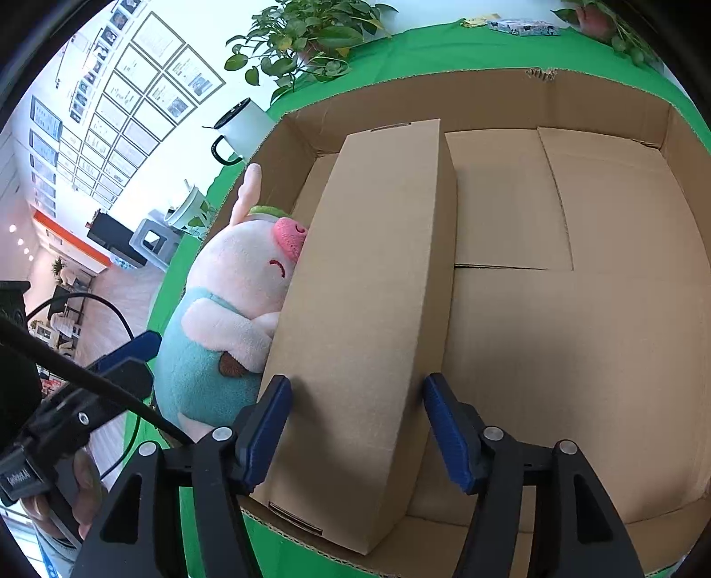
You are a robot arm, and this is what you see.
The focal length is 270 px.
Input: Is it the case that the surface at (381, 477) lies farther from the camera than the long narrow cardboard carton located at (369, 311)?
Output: No
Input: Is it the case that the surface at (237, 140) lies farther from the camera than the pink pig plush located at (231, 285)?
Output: Yes
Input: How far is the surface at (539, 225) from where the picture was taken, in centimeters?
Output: Approx. 17.0 cm
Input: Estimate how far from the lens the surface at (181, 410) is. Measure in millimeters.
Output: Approx. 131 mm
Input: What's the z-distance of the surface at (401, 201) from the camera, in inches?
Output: Approx. 5.9 in
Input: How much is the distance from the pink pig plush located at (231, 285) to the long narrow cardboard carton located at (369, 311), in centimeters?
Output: Approx. 8.9 cm
